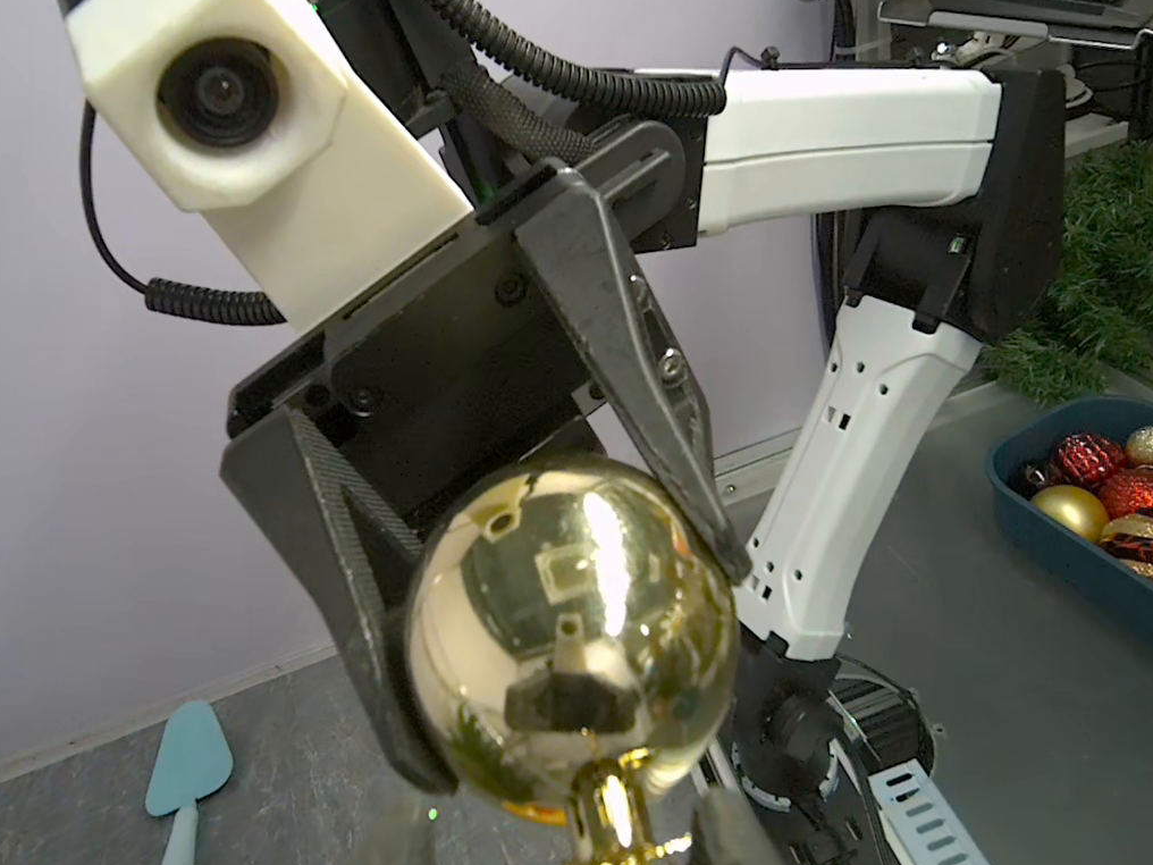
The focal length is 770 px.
Q: The shiny pale gold ornament at (x=571, y=615) less wide than 3 cm? (yes/no)
A: No
